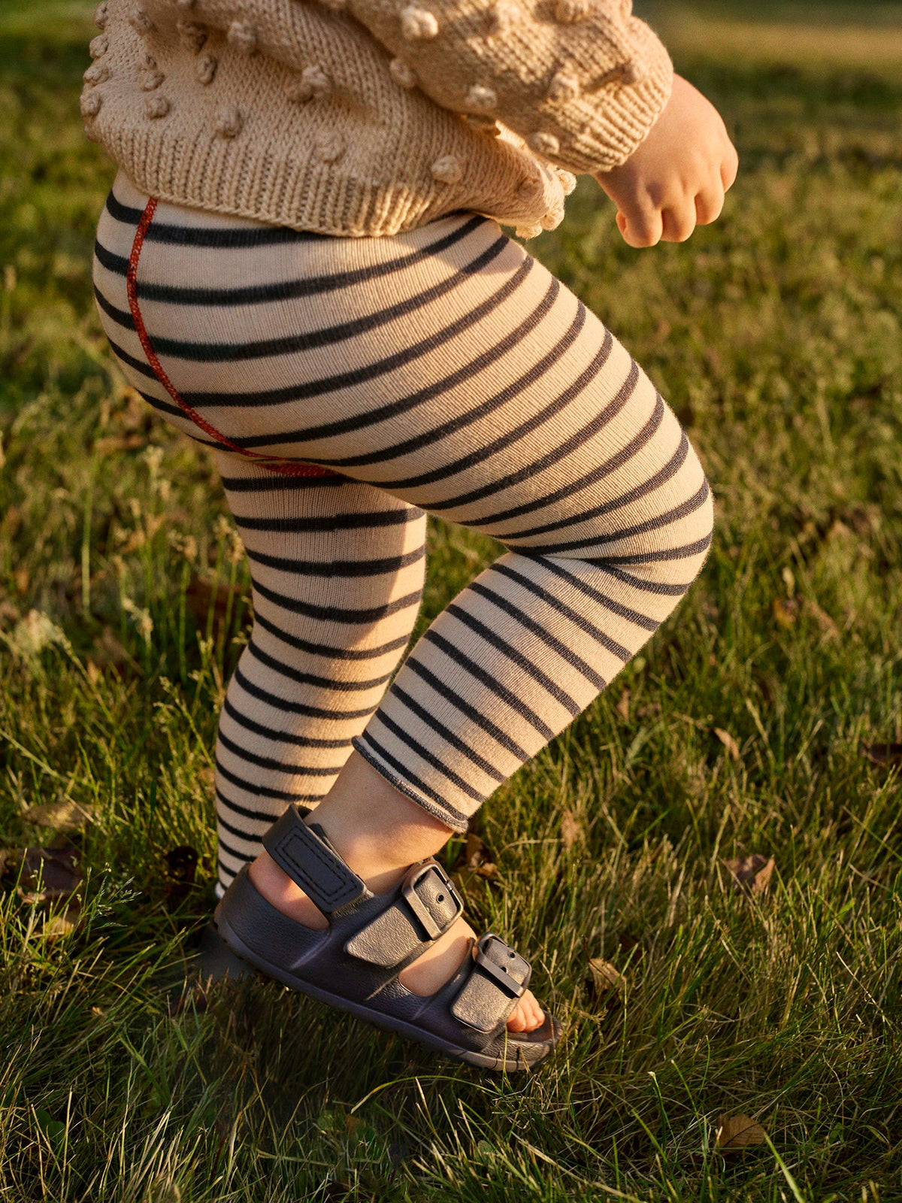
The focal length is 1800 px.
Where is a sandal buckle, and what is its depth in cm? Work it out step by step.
Pixel: (421, 905)
Opposite edges: (425, 864), (438, 937)
Span in the image = √((438 - 425)² + (937 - 864)²) = 74 px
True span ≈ 2.9 cm
Distance = focal length · true span / span in the image = 1800 · 2.9 / 74 = 70.5 cm
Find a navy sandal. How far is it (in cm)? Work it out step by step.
Pixel: (382, 953)
Opposite edges: (238, 874), (553, 1046)
Span in the image = √((553 - 238)² + (1046 - 874)²) = 359 px
True span ≈ 13.9 cm
Distance = focal length · true span / span in the image = 1800 · 13.9 / 359 = 69.7 cm
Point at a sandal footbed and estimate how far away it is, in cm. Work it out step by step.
Pixel: (358, 1008)
Opposite edges: (214, 917), (537, 1064)
Span in the image = √((537 - 214)² + (1064 - 917)²) = 355 px
True span ≈ 13.9 cm
Distance = focal length · true span / span in the image = 1800 · 13.9 / 355 = 70.5 cm
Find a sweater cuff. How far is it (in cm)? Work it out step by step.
Pixel: (617, 112)
Opposite edges: (571, 171), (667, 52)
Span in the image = √((667 - 571)² + (171 - 52)²) = 153 px
True span ≈ 5.3 cm
Distance = focal length · true span / span in the image = 1800 · 5.3 / 153 = 62.4 cm
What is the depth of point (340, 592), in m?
0.743
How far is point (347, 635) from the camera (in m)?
0.752
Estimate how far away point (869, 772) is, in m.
0.884
